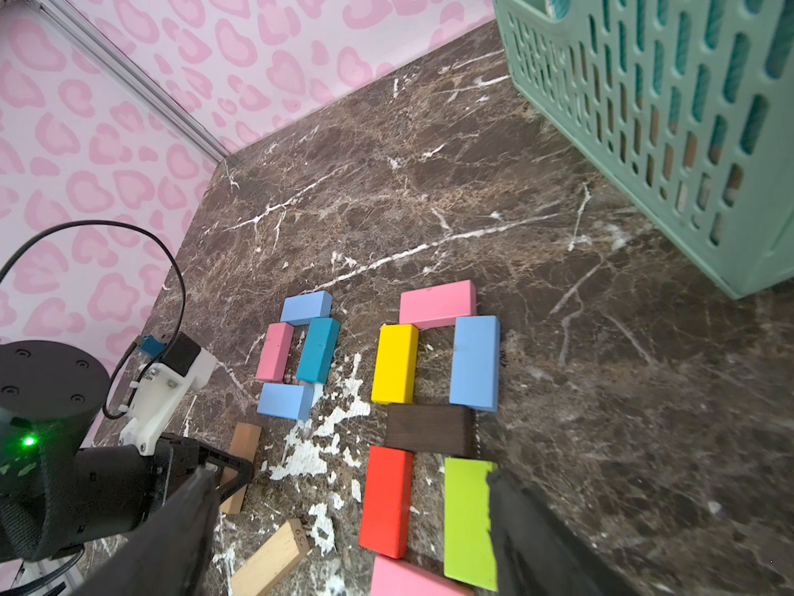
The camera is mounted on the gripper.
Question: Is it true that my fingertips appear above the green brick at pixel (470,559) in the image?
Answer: yes

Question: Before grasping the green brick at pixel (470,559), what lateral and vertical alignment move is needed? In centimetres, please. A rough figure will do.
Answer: right 7 cm / down 12 cm

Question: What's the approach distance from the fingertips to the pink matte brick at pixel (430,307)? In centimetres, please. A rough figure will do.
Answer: 18 cm

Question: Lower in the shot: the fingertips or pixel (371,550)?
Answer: pixel (371,550)

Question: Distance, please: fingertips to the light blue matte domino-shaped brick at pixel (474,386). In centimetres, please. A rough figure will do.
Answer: 16 cm

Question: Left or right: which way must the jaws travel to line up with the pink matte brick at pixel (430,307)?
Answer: right

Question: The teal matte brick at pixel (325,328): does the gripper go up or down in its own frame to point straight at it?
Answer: down

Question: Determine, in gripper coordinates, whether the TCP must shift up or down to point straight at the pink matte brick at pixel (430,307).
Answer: down

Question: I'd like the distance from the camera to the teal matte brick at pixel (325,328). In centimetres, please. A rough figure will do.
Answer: 33 cm

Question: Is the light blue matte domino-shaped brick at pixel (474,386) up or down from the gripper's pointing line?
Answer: down

